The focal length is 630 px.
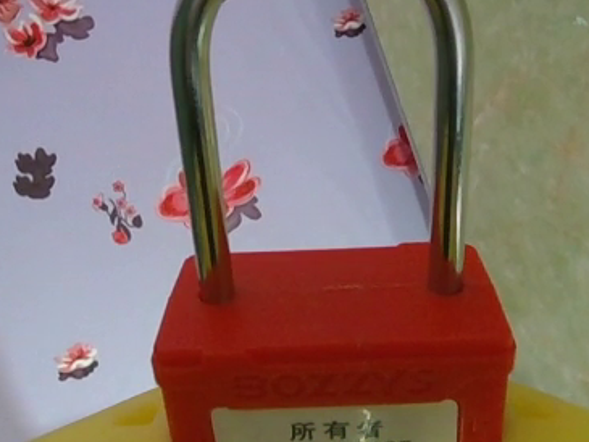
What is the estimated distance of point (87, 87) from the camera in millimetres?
715

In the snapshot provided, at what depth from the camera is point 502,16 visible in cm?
45.3

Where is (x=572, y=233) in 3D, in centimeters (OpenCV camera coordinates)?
(21.0, 0.9, 46.7)

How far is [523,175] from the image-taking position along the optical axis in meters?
0.50

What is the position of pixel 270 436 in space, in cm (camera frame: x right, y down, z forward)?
(-0.3, 2.5, 7.4)

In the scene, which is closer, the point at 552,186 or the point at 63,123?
the point at 552,186

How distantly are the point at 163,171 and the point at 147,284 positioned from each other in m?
0.13

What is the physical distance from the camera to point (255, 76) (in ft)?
2.47

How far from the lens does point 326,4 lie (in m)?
0.77

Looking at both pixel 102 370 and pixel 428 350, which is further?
pixel 102 370

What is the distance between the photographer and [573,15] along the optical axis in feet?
1.26

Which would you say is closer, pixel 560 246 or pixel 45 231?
pixel 560 246

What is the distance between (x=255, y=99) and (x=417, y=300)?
697mm

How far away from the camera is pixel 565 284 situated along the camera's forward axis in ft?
1.64

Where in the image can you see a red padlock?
(336, 394)

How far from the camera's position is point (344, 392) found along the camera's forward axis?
71 mm

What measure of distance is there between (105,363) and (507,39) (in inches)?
21.14

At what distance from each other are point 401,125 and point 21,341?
0.50 metres
